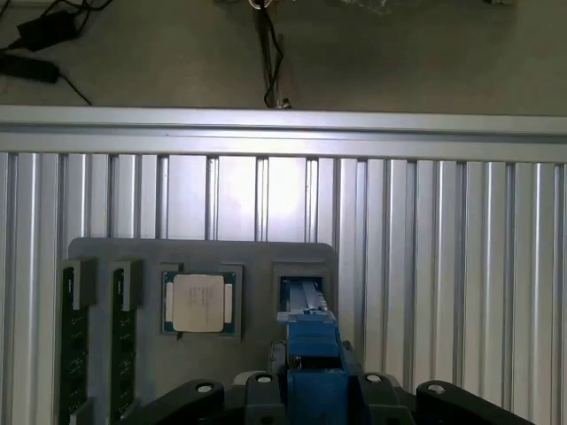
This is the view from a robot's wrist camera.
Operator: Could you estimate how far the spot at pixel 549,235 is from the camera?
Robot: around 11.0 in
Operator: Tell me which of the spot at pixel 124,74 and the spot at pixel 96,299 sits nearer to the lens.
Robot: the spot at pixel 96,299
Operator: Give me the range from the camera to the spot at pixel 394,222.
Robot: around 10.9 in
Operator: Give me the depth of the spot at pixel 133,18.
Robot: around 44.2 in
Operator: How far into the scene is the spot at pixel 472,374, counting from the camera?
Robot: around 10.9 in
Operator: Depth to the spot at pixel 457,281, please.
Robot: around 10.9 in
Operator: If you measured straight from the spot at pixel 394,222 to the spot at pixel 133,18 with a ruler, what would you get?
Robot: around 47.7 in
